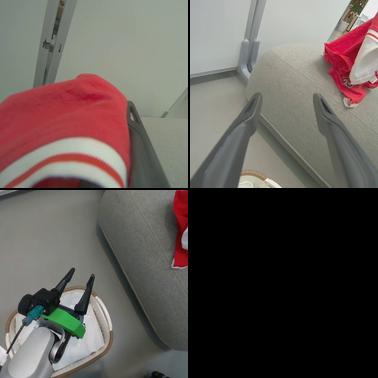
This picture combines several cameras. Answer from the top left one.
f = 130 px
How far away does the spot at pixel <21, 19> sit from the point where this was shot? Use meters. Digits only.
0.445

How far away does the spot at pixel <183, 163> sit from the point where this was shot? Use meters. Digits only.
0.380

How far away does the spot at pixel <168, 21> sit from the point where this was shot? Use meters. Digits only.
0.528

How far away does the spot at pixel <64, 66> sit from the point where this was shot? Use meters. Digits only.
0.576

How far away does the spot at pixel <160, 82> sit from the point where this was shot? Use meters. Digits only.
0.767

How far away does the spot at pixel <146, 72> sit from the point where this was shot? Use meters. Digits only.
0.691

